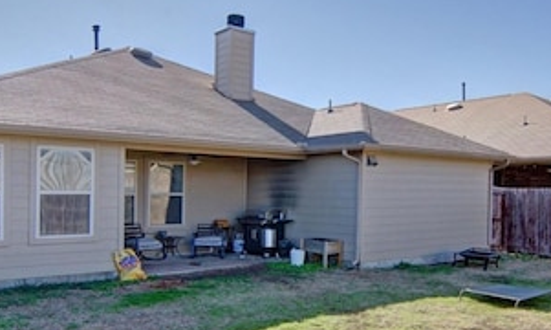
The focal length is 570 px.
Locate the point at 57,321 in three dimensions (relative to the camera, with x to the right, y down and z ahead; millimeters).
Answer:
(-2546, 1855, 6762)

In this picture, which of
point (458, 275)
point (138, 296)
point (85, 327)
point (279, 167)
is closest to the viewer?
point (85, 327)

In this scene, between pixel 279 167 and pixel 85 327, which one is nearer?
pixel 85 327

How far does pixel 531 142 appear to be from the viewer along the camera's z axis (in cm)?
1731

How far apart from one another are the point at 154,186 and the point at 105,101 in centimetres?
221

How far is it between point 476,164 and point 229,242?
628 cm

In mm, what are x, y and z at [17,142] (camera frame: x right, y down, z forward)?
(-3857, -319, 8897)

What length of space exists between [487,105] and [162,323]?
18214 millimetres

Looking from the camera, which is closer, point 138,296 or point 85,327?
point 85,327

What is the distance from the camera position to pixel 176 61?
52.4ft

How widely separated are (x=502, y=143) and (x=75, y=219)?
44.7 feet

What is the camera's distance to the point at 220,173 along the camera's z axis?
13.2m

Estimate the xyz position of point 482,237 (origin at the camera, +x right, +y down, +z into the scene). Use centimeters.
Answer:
(523, 183, 1392)

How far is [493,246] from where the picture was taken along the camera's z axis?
15.0 meters

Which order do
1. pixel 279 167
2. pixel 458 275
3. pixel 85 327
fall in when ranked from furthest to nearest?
pixel 279 167 → pixel 458 275 → pixel 85 327

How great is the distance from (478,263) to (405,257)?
182 cm

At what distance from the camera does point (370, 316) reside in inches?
276

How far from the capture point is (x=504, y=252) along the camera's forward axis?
1479cm

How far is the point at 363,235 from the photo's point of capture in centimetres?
1113

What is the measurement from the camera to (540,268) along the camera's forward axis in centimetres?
1175

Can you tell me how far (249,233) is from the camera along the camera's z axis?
42.6ft

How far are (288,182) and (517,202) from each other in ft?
21.6

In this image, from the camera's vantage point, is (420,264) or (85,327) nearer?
(85,327)
